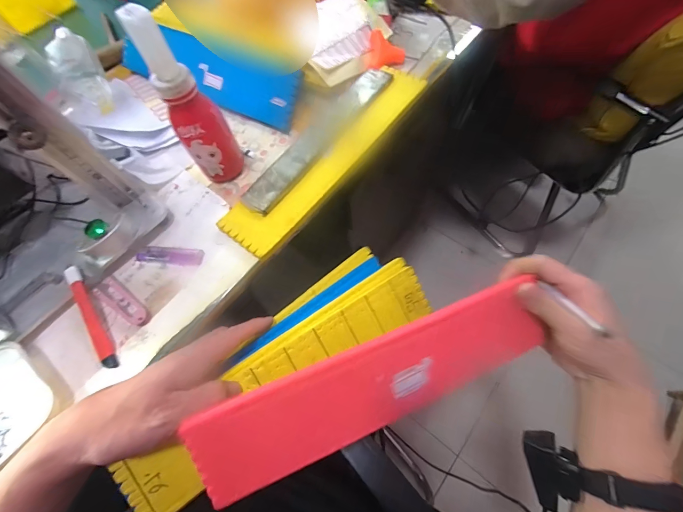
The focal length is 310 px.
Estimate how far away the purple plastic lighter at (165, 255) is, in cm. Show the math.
Opposite edges: (137, 253), (203, 258)
True span ≈ 7.7 cm
Span in pixels = √((203 - 137)² + (258 - 253)²) = 66 px
Distance = focal length · true span / span in pixels = 310 · 7.7 / 66 = 36.2 cm
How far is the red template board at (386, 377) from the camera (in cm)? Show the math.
Opposite edges: (190, 453), (533, 281)
True span ≈ 33.8 cm
Span in pixels = √((533 - 190)² + (453 - 281)²) = 384 px
Distance = focal length · true span / span in pixels = 310 · 33.8 / 384 = 27.3 cm
